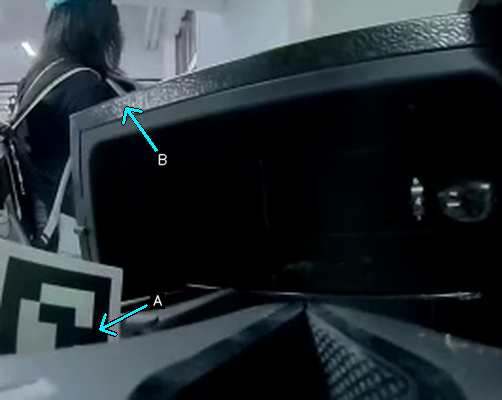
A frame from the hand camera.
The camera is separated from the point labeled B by 21.2 cm.
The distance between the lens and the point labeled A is 12.7 cm.
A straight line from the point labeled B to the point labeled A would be 15.8 cm long.
